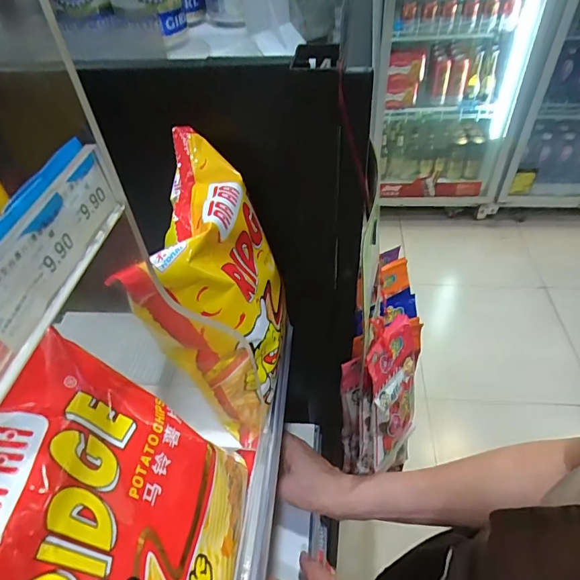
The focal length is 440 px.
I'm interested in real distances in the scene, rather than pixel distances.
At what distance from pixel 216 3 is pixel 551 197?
2.37 meters

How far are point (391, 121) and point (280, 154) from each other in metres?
2.12

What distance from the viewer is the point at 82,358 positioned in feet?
0.71

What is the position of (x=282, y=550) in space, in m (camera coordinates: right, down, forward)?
(-0.008, 0.292, 0.491)

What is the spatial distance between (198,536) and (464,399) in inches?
64.92

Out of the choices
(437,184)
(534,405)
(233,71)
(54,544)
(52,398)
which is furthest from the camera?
(437,184)

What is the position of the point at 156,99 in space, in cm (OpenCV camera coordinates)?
(-10.4, -14.9, 34.0)

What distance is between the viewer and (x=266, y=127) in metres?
0.33

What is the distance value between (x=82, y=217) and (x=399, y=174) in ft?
7.13

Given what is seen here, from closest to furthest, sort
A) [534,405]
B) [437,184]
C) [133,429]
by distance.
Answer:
[133,429] → [534,405] → [437,184]

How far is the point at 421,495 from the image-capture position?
0.43 meters

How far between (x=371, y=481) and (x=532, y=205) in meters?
2.33

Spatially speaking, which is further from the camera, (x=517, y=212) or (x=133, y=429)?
(x=517, y=212)

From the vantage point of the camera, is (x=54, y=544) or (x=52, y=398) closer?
(x=54, y=544)

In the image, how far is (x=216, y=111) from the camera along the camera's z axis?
0.34 metres

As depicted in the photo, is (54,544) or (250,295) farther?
(250,295)

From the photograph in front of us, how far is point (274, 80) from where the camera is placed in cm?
28.6

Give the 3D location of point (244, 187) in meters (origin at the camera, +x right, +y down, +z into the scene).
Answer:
(-0.033, -0.074, 0.315)

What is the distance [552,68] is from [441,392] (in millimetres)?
1320

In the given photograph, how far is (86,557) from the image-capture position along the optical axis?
0.564 ft

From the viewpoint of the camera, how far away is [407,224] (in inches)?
87.58

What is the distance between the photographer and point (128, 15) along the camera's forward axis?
1.333 ft

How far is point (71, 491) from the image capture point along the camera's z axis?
17.5cm
